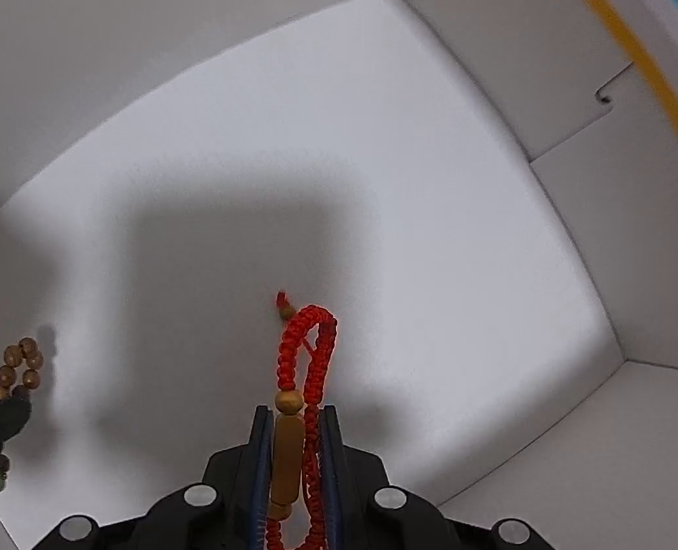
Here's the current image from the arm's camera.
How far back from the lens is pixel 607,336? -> Estimated at 16.5 cm.
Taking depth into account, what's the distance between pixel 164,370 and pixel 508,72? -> My estimate is 18.8 cm.
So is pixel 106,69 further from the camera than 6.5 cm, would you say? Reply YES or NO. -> YES
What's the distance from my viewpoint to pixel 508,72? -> The depth is 14.4 cm.
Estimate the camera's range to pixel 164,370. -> Maybe 14.7 cm.
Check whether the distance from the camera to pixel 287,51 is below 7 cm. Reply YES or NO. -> NO
